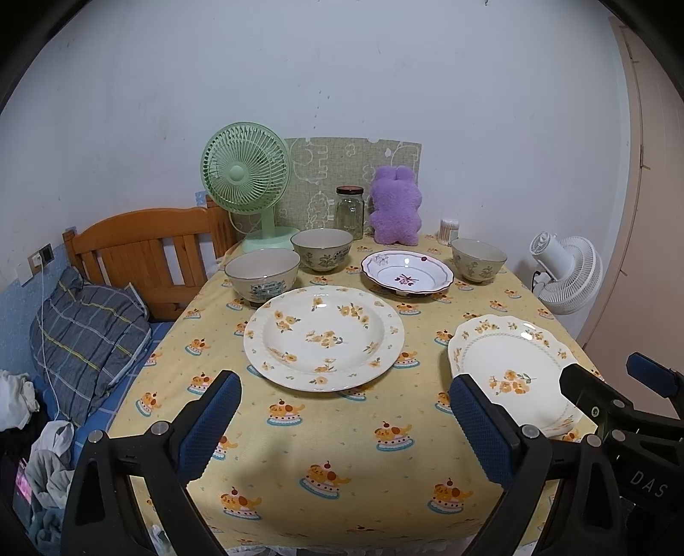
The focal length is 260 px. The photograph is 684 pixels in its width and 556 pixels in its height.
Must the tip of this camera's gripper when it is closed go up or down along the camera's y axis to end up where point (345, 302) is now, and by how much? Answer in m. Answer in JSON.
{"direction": "up", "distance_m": 0.029}

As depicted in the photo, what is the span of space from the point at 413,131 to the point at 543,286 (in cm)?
64.1

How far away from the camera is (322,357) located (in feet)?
1.070

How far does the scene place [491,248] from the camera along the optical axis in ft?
1.718

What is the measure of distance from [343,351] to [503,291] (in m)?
0.383

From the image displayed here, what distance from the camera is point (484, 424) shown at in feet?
0.245

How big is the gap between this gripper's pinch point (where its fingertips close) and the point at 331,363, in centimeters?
19.2

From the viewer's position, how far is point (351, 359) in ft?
1.052

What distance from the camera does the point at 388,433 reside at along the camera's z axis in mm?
239

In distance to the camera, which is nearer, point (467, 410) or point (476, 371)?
point (467, 410)

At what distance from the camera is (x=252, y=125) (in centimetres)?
42.9

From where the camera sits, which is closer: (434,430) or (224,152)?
(434,430)

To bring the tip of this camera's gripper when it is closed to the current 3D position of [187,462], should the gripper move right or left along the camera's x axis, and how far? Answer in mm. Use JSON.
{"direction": "left", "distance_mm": 47}

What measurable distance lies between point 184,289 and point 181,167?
44.0cm

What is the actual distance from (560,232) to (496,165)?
414 millimetres

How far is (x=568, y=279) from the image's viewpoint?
60.7cm

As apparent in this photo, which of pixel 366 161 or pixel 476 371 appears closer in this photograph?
pixel 476 371

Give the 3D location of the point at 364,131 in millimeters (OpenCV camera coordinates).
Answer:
(55, -464, 621)

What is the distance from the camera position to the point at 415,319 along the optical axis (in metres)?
0.405

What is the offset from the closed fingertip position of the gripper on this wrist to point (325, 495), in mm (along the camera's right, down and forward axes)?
(-17, 136, 51)

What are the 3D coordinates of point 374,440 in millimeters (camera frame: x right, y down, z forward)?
(30, 140, 233)

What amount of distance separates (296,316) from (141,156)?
32.55 inches

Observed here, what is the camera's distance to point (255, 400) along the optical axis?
0.888 feet

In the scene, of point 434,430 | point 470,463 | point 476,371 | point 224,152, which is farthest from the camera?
point 224,152

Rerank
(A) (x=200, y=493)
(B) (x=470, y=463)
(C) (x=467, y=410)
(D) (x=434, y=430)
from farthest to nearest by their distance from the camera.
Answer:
(D) (x=434, y=430), (B) (x=470, y=463), (A) (x=200, y=493), (C) (x=467, y=410)

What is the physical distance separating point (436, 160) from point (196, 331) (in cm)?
74.0

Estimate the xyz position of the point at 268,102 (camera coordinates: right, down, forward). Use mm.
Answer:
(-212, -548, 564)
